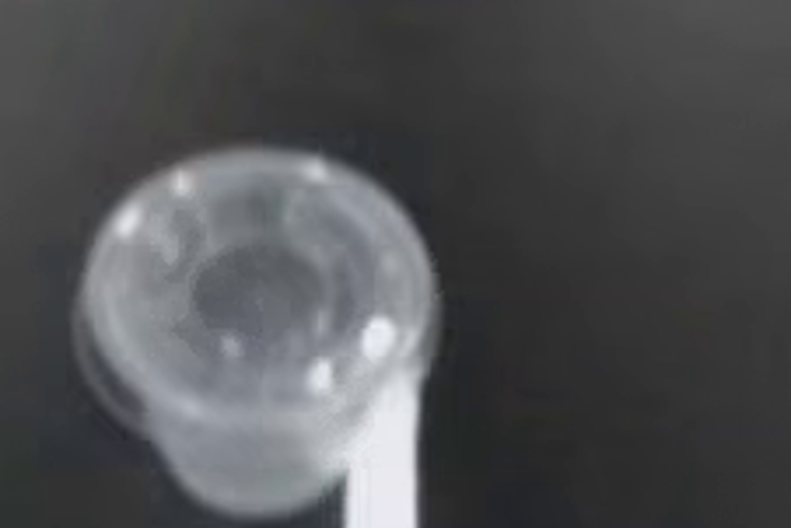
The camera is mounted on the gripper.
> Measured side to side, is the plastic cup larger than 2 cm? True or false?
true
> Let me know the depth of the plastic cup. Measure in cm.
approximately 27.8 cm
